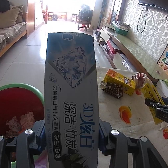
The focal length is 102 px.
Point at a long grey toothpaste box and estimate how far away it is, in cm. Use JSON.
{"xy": [70, 96], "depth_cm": 8.6}
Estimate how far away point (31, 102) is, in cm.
30.1
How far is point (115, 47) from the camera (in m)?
1.180
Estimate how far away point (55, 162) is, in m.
0.074
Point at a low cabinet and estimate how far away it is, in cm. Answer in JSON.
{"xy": [130, 46], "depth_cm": 101.9}
